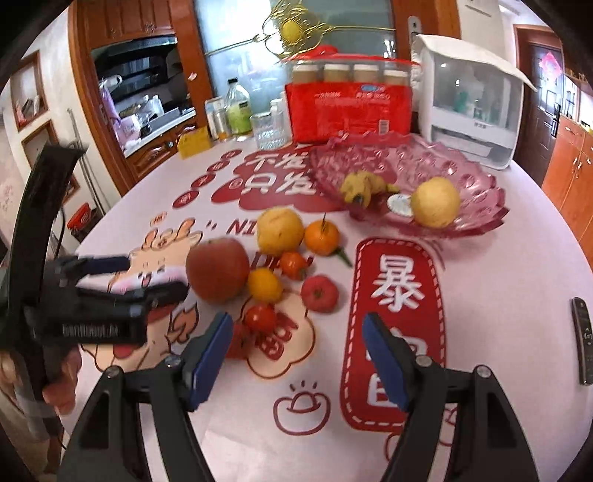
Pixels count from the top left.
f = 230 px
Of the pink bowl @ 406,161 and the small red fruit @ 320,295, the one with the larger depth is the pink bowl.
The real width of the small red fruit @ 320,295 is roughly 0.033m.
